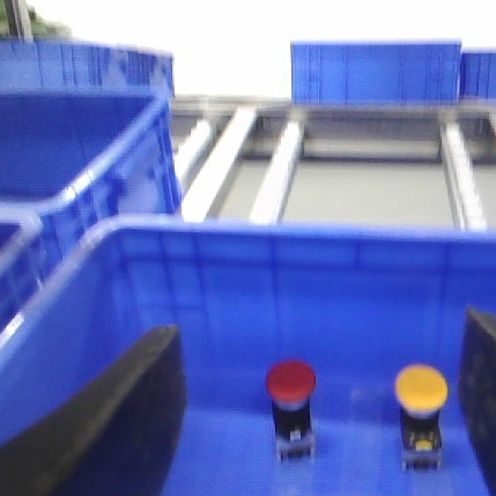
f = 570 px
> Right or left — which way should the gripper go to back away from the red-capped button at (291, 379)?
right
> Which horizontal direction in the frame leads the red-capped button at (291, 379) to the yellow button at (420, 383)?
right
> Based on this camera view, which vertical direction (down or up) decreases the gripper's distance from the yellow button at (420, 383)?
down
